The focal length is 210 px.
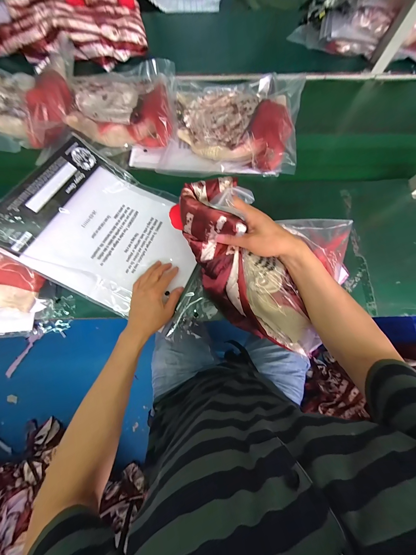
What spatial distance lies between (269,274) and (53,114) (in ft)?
2.102

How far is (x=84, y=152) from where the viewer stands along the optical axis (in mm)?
488

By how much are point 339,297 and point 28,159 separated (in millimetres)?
933

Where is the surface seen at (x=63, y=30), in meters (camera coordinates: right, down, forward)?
(-0.424, -0.724, 0.619)

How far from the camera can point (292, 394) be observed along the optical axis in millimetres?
537

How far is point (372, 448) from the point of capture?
0.212 meters

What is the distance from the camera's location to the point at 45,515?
24.7cm

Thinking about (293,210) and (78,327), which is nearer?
(293,210)

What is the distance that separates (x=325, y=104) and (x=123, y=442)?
166.6 centimetres

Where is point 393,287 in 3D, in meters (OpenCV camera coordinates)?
(0.433, 0.023, 0.492)

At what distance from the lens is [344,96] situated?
0.721 m

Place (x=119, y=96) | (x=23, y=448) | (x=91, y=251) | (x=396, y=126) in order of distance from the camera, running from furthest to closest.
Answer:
1. (x=23, y=448)
2. (x=396, y=126)
3. (x=119, y=96)
4. (x=91, y=251)

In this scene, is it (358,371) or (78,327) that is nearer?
(358,371)

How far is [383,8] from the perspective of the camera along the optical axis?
58.7 centimetres

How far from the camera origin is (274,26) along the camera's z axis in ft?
2.653

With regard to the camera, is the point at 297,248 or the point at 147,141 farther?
the point at 147,141

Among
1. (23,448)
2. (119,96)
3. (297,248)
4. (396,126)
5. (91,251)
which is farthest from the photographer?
(23,448)

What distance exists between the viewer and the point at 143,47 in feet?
2.191

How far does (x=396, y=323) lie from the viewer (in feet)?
2.814

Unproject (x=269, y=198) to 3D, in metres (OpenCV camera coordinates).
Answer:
(0.173, -0.221, 0.590)

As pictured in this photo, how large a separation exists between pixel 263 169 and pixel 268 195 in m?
0.102

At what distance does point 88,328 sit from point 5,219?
0.924 meters
